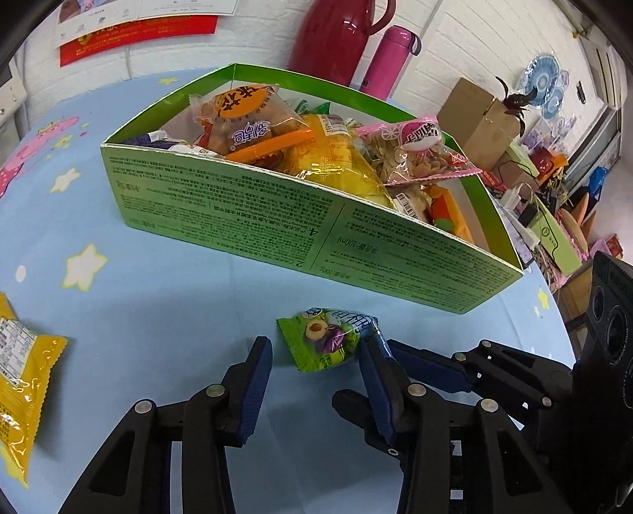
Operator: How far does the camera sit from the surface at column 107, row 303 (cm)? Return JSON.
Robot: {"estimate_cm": 11.0}
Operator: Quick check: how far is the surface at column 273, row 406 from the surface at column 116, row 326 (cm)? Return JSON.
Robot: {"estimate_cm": 10.0}
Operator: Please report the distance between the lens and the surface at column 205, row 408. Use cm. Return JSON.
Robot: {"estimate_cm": 6.1}
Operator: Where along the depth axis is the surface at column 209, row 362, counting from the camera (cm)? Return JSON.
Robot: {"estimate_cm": 11.4}
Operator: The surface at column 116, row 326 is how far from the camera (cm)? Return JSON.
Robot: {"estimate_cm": 10.6}
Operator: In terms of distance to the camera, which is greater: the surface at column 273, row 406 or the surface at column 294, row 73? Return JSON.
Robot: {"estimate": "surface at column 294, row 73"}
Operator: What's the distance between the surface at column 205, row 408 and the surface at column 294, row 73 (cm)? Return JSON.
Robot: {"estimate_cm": 30.1}
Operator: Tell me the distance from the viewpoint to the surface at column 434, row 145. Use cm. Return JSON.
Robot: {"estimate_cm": 15.5}
